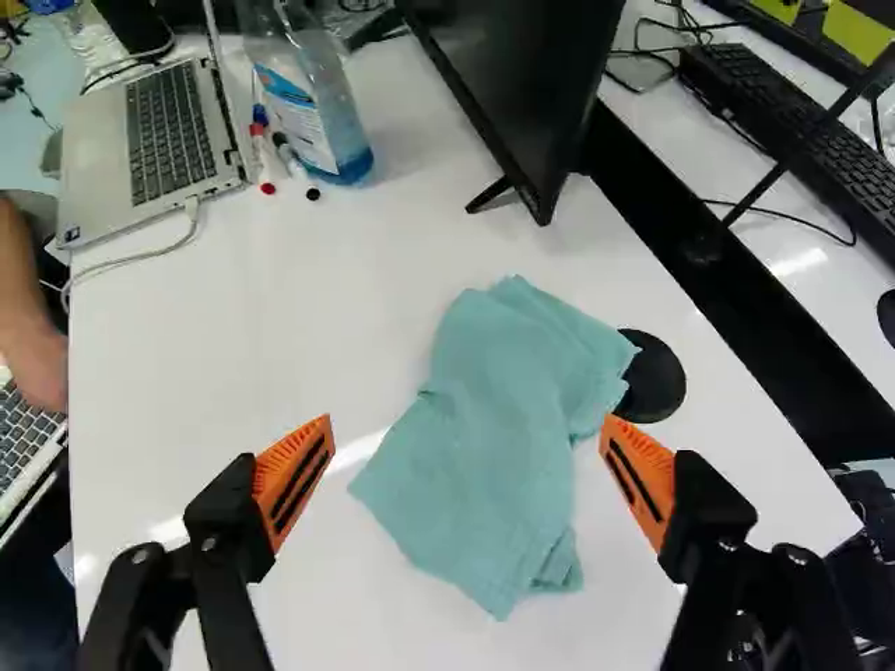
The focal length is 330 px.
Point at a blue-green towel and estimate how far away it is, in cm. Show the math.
Pixel: (490, 432)
Endpoints: (441, 580), (586, 316)
Size in the image = sqrt((586 - 441)**2 + (580 - 316)**2) = 301 px
Physical size ~ 25.0 cm
Depth = focal length * physical size / size in the image = 330 * 25.0 / 301 = 27.4 cm
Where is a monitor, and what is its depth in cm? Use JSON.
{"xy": [518, 84], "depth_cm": 27.1}
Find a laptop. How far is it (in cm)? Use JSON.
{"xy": [161, 133], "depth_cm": 43.1}
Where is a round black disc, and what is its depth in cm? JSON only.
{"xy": [652, 378], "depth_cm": 30.3}
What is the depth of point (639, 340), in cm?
31.7
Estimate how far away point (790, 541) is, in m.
0.254
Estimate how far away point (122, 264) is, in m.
0.369
